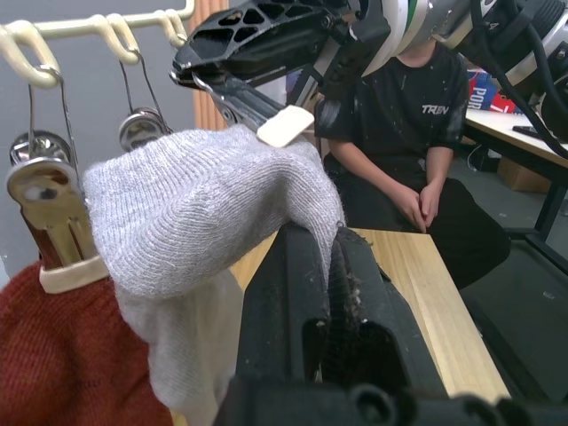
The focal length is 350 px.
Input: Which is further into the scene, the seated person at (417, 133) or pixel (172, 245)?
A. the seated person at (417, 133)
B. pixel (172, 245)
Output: A. the seated person at (417, 133)
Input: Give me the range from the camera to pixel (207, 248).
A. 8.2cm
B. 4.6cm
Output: A. 8.2cm
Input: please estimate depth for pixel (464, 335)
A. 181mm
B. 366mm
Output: B. 366mm
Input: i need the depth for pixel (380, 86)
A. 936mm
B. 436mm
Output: A. 936mm
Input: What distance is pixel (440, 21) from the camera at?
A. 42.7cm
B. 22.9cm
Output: B. 22.9cm
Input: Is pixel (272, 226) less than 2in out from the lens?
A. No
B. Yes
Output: A. No
